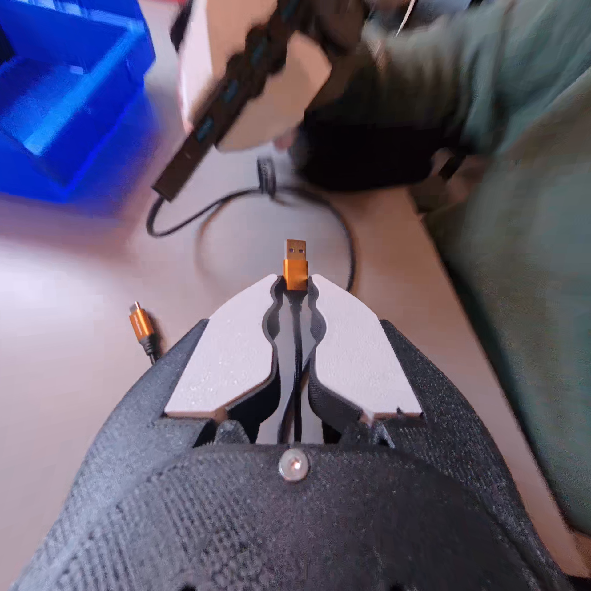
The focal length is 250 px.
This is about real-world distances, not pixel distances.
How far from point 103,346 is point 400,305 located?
23.1cm

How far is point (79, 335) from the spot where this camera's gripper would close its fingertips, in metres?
0.151

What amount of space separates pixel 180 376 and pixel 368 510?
0.185 ft

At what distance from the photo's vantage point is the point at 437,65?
0.879 feet

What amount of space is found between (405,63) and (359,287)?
244 millimetres

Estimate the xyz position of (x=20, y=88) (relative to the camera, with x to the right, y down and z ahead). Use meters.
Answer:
(-0.281, -0.211, 0.253)

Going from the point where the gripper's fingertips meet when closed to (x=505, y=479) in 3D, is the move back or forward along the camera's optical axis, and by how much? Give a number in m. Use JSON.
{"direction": "back", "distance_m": 0.093}

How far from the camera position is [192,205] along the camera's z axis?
230 millimetres

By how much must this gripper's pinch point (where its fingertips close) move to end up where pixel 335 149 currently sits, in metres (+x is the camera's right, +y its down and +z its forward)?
(0.044, -0.149, 0.124)

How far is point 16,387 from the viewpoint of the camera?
14.8 centimetres

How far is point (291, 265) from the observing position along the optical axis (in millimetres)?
139

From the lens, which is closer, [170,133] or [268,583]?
[268,583]

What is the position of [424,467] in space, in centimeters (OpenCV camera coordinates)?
(2.6, 3.5, 5.0)

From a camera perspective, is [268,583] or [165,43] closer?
[268,583]

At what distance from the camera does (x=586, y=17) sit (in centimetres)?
20.7

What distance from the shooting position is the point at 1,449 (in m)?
0.134

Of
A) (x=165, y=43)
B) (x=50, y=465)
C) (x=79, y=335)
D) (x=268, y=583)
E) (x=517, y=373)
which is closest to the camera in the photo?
(x=268, y=583)

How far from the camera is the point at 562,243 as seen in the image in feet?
0.596

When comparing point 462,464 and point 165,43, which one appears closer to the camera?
point 462,464

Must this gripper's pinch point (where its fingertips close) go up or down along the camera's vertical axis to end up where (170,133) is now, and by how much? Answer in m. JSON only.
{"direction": "up", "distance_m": 0.164}

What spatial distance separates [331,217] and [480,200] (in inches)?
5.71

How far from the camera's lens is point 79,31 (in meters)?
0.249

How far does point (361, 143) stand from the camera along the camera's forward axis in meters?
0.279

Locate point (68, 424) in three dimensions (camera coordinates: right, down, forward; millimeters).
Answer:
(-132, 75, 145)

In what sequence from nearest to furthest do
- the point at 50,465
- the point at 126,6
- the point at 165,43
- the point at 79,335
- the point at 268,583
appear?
the point at 268,583
the point at 50,465
the point at 79,335
the point at 126,6
the point at 165,43

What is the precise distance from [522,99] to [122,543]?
42.8cm

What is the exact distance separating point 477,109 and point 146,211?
38.0 cm
